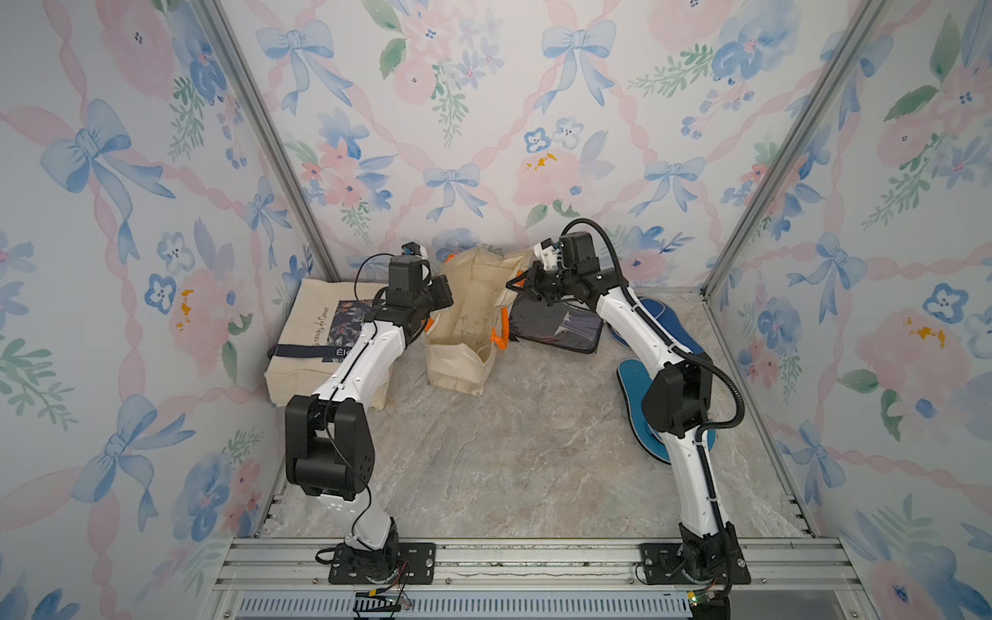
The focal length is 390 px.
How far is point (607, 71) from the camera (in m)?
0.801
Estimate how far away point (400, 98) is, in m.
0.835
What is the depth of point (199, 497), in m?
0.695
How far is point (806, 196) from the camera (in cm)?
87.6
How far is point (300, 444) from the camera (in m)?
0.472
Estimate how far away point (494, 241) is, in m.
1.129
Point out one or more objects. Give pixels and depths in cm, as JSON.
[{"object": "aluminium base rail frame", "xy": [516, 580], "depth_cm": 74.8}]
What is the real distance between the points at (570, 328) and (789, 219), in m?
0.591
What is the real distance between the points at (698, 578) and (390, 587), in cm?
56.0
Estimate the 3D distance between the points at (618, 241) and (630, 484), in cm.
66.2
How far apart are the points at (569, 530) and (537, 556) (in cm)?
8.4
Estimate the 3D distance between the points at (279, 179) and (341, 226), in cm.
18.7
